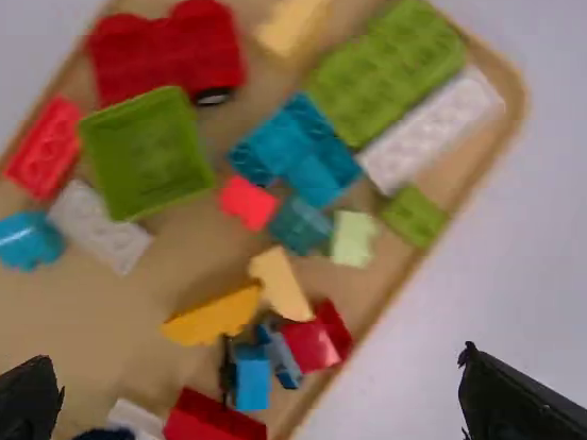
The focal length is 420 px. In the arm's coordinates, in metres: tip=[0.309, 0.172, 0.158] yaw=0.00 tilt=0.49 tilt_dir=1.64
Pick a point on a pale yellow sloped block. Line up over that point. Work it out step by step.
Pale yellow sloped block: pixel (280, 284)
Spot straight below the gripper: (268, 292)
Error right in the image: about 0.007 m
Error up in the image: about 0.005 m
Image right, in the arm's axes = (cos(yaw), sin(yaw)) = (cos(0.00), sin(0.00)) = (1.000, 0.000)
Image up, in the arm's axes = (-sin(yaw), cos(yaw)) = (0.000, 1.000)
Move = error right * image right + error up * image up = 0.007 * (1.000, 0.000) + 0.005 * (0.000, 1.000) = (0.007, 0.005) m
New position = tip + move = (0.309, 0.172) + (0.007, 0.005) = (0.316, 0.177) m
Length of the move = sqrt(0.007^2 + 0.005^2) = 0.009 m
Already lined up (within 0.02 m)? 0.009 < 0.02, so yes
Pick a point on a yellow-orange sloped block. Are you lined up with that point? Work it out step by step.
Yellow-orange sloped block: pixel (214, 317)
Spot straight below the gripper: (268, 292)
Error right in the image: about -0.032 m
Error up in the image: about -0.015 m
Image right, in the arm's axes = (cos(yaw), sin(yaw)) = (cos(0.00), sin(0.00)) = (1.000, 0.000)
Image up, in the arm's axes = (-sin(yaw), cos(yaw)) = (0.000, 1.000)
Move = error right * image right + error up * image up = -0.032 * (1.000, 0.000) + (-0.015) * (0.000, 1.000) = (-0.032, -0.015) m
New position = tip + move = (0.309, 0.172) + (-0.032, -0.015) = (0.277, 0.157) m
Length of the move = sqrt((-0.032)^2 + (-0.015)^2) = 0.035 m
Lined up (within 0.02 m)? 0.035 >= 0.02, so no
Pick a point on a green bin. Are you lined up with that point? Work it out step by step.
Green bin: pixel (145, 153)
Spot straight below the gripper: (268, 292)
Error right in the image: about -0.071 m
Error up in the image: about 0.082 m
Image right, in the arm's axes = (cos(yaw), sin(yaw)) = (cos(0.00), sin(0.00)) = (1.000, 0.000)
Image up, in the arm's axes = (-sin(yaw), cos(yaw)) = (0.000, 1.000)
Move = error right * image right + error up * image up = -0.071 * (1.000, 0.000) + 0.082 * (0.000, 1.000) = (-0.071, 0.082) m
New position = tip + move = (0.309, 0.172) + (-0.071, 0.082) = (0.238, 0.254) m
Length of the move = sqrt((-0.071)^2 + 0.082^2) = 0.108 m
Lined up (within 0.02 m)? 0.108 >= 0.02, so no
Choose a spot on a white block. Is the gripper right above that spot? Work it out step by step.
White block: pixel (432, 127)
Spot straight below the gripper: (268, 292)
Error right in the image: about 0.103 m
Error up in the image: about 0.102 m
Image right, in the arm's axes = (cos(yaw), sin(yaw)) = (cos(0.00), sin(0.00)) = (1.000, 0.000)
Image up, in the arm's axes = (-sin(yaw), cos(yaw)) = (0.000, 1.000)
Move = error right * image right + error up * image up = 0.103 * (1.000, 0.000) + 0.102 * (0.000, 1.000) = (0.103, 0.102) m
New position = tip + move = (0.309, 0.172) + (0.103, 0.102) = (0.412, 0.274) m
Length of the move = sqrt(0.103^2 + 0.102^2) = 0.145 m
Lined up (within 0.02 m)? 0.145 >= 0.02, so no
